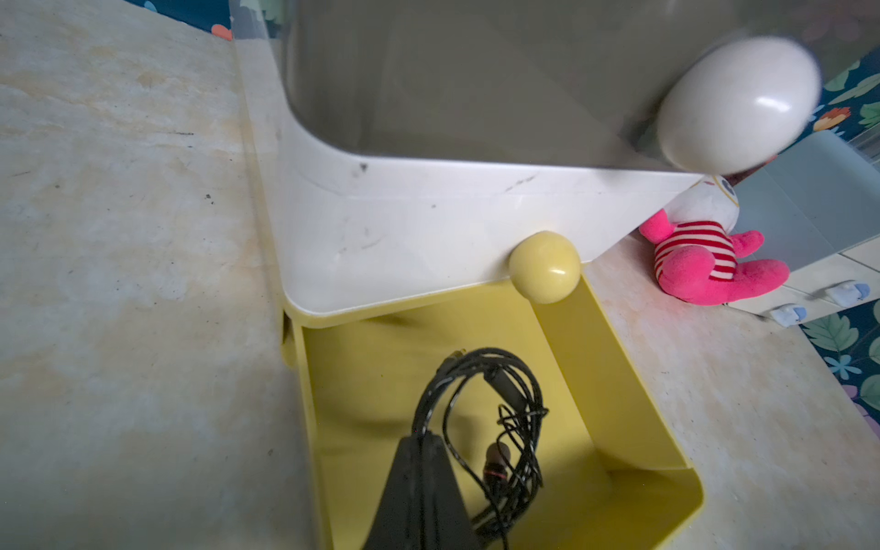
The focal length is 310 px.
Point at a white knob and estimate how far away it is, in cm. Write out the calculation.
Pixel: (738, 107)
Edge pixels: (706, 55), (771, 156)
Size in pixels = √((771 - 706)² + (156 - 55)²) = 120 px
True size ≈ 2.7 cm
Distance from the camera = focal length × true size / size in pixels = 310 × 2.7 / 120 = 7.0 cm
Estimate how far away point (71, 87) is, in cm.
21.6
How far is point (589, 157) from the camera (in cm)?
9.4
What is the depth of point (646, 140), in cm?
9.6
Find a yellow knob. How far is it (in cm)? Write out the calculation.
Pixel: (545, 260)
Edge pixels: (526, 238), (565, 297)
Size in pixels = √((565 - 526)² + (297 - 238)²) = 71 px
True size ≈ 2.7 cm
Distance from the camera = focal length × true size / size in pixels = 310 × 2.7 / 71 = 11.8 cm
